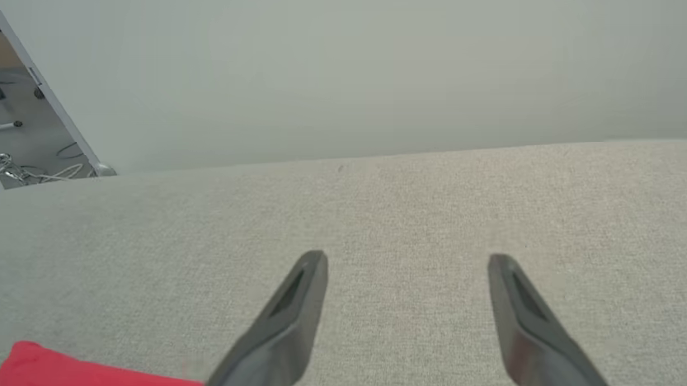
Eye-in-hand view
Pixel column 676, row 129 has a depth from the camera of 56.2 centimetres.
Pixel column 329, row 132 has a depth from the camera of 73.6 centimetres.
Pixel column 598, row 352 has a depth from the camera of 22.6 centimetres.
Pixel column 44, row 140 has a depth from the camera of 199.1 centimetres.
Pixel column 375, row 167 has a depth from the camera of 47.4 centimetres.
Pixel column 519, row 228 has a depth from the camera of 33.0 centimetres.
